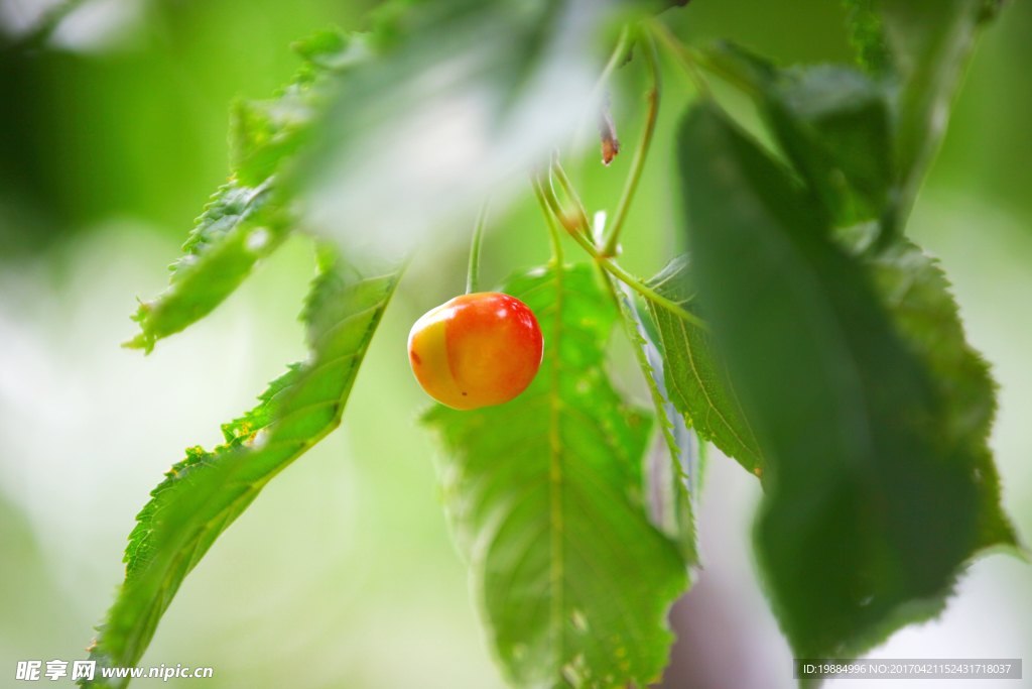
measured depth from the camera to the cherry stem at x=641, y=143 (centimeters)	10.1
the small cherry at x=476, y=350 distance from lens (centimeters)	11.2
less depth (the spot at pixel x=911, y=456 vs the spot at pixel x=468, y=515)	spot at pixel x=911, y=456
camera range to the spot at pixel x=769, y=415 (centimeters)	5.9
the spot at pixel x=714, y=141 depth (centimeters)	6.7
